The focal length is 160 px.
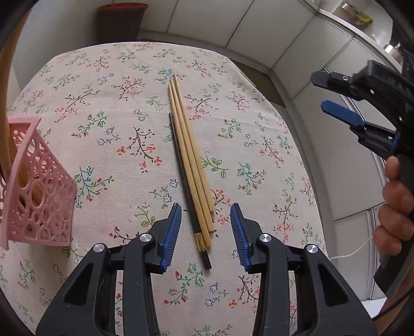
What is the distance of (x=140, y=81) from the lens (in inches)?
8.54

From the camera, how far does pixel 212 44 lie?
0.832m

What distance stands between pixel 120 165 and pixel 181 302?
0.533ft

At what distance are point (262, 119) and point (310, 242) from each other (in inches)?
9.69

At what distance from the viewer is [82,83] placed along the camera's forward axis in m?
0.175

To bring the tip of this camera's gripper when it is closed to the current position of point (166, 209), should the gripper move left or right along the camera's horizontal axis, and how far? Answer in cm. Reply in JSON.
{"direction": "left", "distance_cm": 4.1}

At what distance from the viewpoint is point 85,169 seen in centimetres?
13.9

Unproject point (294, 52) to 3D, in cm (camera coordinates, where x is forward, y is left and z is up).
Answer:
(74.4, -59.8, 80.4)

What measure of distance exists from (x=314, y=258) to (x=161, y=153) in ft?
0.579

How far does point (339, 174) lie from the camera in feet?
1.789

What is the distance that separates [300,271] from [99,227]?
0.167 metres

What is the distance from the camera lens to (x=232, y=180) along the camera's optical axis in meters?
0.203

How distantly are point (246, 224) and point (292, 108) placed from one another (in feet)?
3.339

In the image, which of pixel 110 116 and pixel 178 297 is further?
pixel 110 116

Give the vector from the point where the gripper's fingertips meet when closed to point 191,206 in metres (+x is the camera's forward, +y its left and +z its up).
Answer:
(0.039, 0.016, -0.005)

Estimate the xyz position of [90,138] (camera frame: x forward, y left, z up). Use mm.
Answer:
(154, 142, 39)

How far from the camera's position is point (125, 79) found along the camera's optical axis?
0.682ft

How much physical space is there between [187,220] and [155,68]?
0.260 meters

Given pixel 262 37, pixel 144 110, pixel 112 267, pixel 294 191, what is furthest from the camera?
pixel 262 37

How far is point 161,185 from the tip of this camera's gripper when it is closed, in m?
0.063

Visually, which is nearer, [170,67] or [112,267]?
[112,267]

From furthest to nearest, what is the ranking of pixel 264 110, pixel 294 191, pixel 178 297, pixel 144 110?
pixel 264 110 → pixel 294 191 → pixel 144 110 → pixel 178 297

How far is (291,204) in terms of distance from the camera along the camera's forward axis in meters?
0.225

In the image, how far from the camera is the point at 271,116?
1.026ft

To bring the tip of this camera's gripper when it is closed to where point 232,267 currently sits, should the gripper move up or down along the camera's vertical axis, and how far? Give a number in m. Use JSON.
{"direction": "down", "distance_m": 0.075}

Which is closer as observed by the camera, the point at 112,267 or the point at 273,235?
the point at 112,267

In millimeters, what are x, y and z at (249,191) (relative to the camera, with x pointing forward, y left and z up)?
(205, -56, -29)
